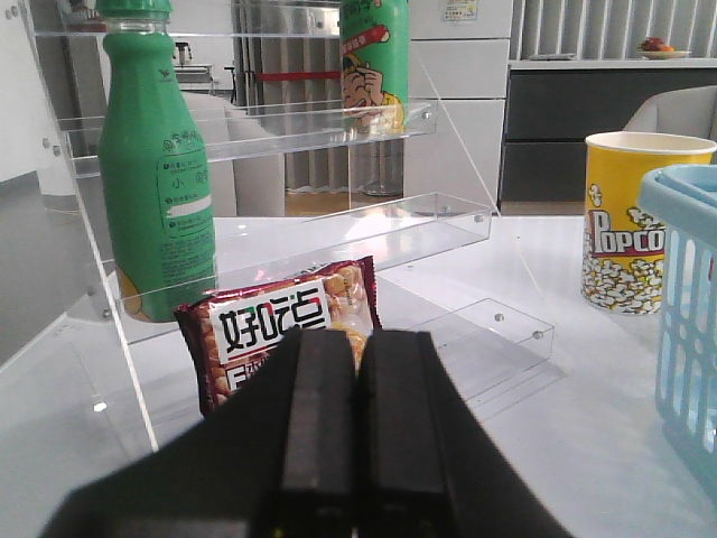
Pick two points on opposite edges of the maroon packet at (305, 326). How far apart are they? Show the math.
Actual size ≈ 13.3 cm
Edge pixels: (192, 357), (376, 307)
Size in pixels = sqrt((376 - 192)^2 + (357 - 307)^2) = 191 px
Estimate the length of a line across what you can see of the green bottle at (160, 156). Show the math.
Actual size ≈ 6.2 cm
Edge pixels: (99, 165), (203, 150)
Size in pixels = sqrt((203 - 99)^2 + (165 - 150)^2) = 105 px
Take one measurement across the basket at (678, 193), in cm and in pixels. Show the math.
Actual size ≈ 19.9 cm
Edge pixels: (678, 165), (678, 452)
Size in pixels = 452 - 165 = 287 px
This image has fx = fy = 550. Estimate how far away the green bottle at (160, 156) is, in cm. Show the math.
Distance = focal length * actual size / size in pixels = 550 * 6.2 / 105 = 32.5 cm
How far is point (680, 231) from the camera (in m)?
0.319
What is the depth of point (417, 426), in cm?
8.1
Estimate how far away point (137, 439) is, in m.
0.409
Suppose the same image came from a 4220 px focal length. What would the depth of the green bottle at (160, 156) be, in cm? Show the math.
Distance = focal length * actual size / size in pixels = 4220 * 6.2 / 105 = 249.2 cm
